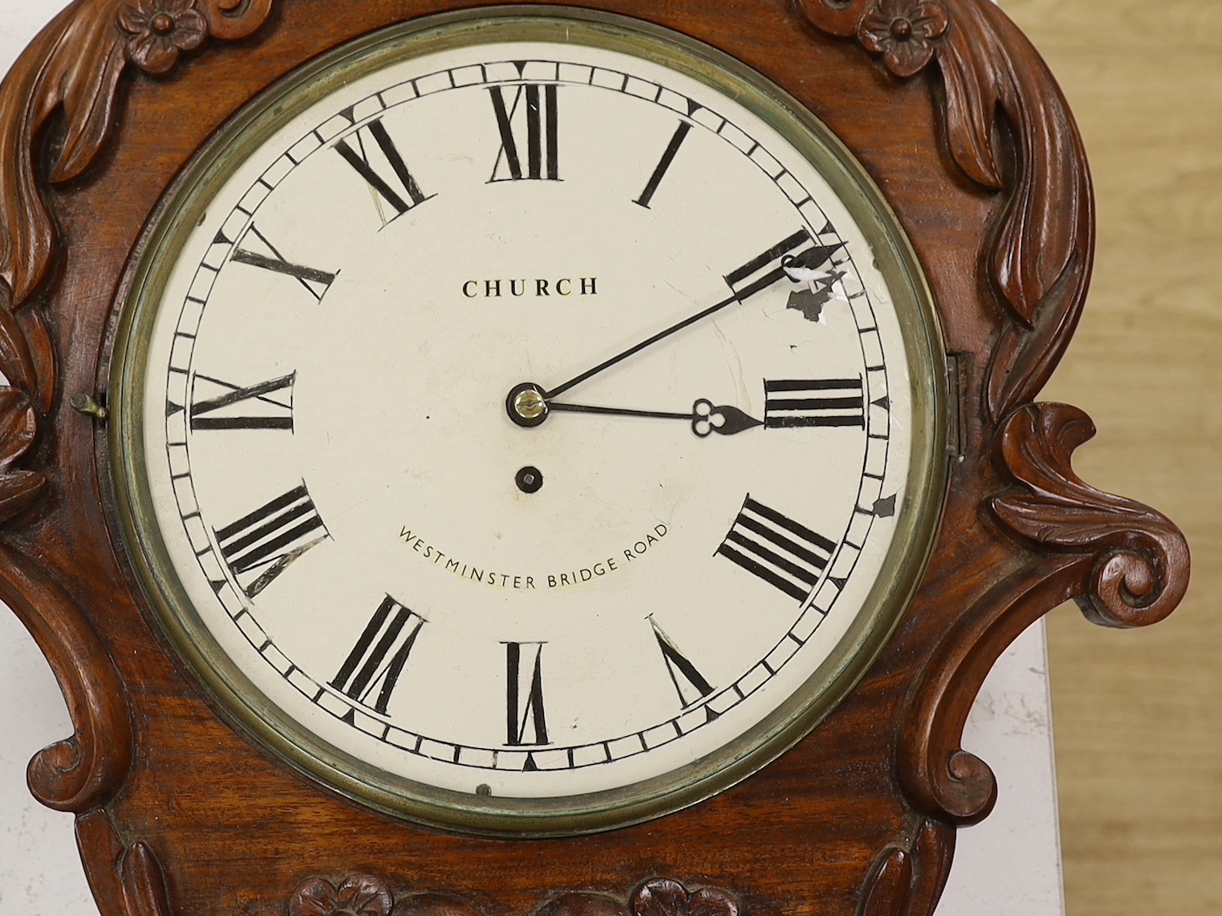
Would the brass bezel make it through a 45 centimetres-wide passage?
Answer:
Yes
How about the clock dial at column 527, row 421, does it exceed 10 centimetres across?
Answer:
Yes
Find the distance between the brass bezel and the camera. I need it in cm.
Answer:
94.6 centimetres
